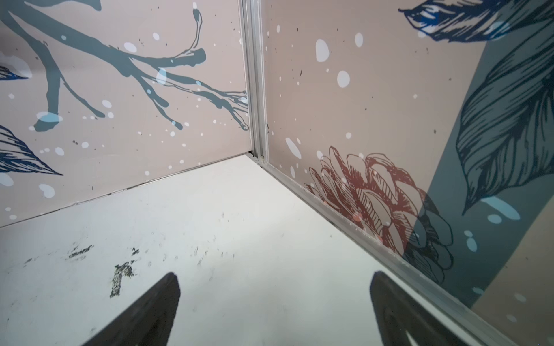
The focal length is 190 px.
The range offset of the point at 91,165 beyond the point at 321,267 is 150 millimeters.
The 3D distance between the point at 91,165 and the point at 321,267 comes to 486 millimeters.
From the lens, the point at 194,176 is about 452 millimeters away.
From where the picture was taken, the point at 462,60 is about 190 millimeters away.
